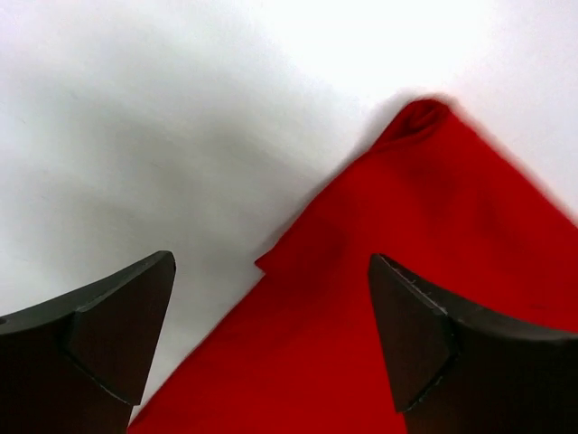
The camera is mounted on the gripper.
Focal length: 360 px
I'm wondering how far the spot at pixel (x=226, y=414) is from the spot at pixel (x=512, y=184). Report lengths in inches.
about 8.3 inches
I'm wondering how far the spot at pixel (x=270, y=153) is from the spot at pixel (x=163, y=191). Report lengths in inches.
about 2.0 inches
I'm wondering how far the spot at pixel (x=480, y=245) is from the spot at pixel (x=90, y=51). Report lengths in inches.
about 7.9 inches
